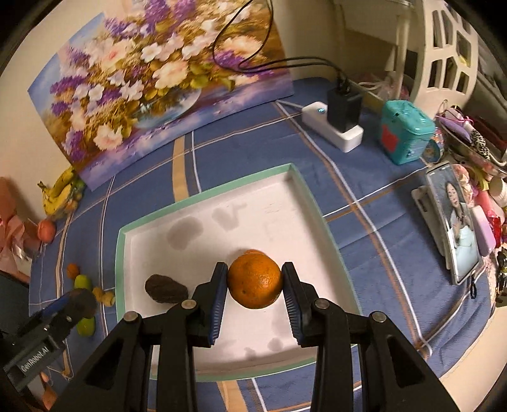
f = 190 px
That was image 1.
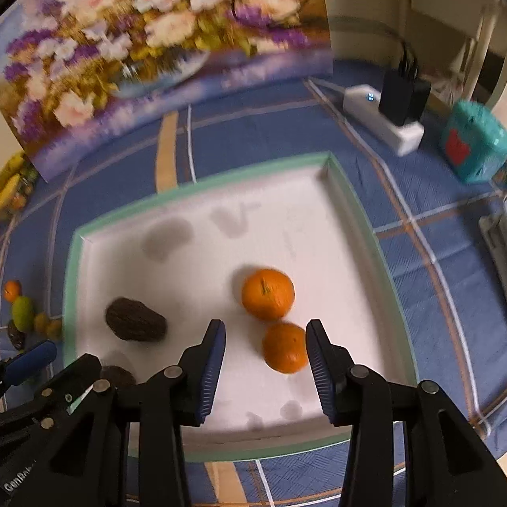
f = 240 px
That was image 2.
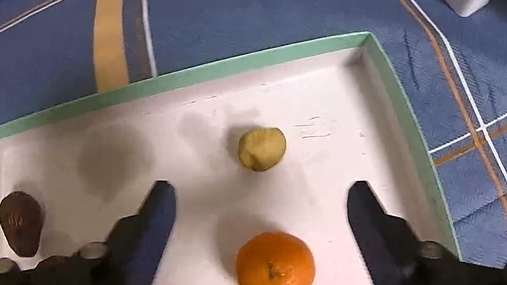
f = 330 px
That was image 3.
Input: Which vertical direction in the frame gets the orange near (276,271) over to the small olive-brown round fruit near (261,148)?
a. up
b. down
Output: a
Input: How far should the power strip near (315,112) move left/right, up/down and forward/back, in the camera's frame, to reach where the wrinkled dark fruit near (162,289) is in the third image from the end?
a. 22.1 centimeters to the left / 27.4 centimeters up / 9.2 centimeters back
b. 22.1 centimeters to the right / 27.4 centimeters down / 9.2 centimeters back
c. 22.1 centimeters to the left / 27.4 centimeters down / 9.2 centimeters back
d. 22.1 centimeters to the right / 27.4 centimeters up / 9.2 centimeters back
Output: c
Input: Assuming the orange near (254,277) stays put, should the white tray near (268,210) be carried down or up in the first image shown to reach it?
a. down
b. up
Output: a
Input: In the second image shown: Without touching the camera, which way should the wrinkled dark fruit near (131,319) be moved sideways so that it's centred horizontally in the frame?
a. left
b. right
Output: b
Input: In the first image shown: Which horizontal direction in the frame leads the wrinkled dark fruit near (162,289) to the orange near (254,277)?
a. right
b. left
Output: a
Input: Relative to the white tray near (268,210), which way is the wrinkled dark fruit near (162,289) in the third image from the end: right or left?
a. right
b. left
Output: b
